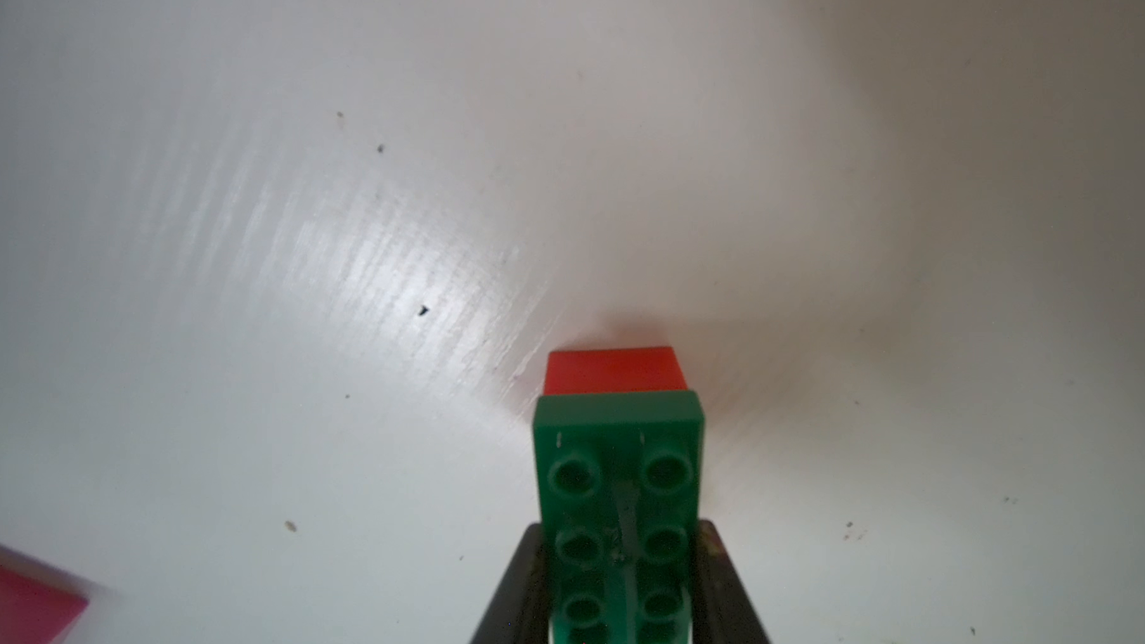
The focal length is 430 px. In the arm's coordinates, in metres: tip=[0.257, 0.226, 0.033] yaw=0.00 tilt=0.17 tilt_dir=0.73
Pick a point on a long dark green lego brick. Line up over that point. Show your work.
Long dark green lego brick: at (617, 445)
Spot straight below the gripper: (615, 554)
Error right in the image: about 0.000 m
Error up in the image: about 0.029 m
Image right, in the arm's axes = (cos(yaw), sin(yaw)) = (cos(0.00), sin(0.00)) = (1.000, 0.000)
Image up, in the arm's axes = (-sin(yaw), cos(yaw)) = (0.000, 1.000)
Move = error right * image right + error up * image up = 0.000 * (1.000, 0.000) + 0.029 * (0.000, 1.000) = (0.000, 0.029) m
New position = tip + move = (0.257, 0.226) + (0.000, 0.029) = (0.257, 0.255) m
Length of the move = sqrt(0.000^2 + 0.029^2) = 0.029 m
Lined up to begin with (within 0.02 m)? 0.029 >= 0.02, so no
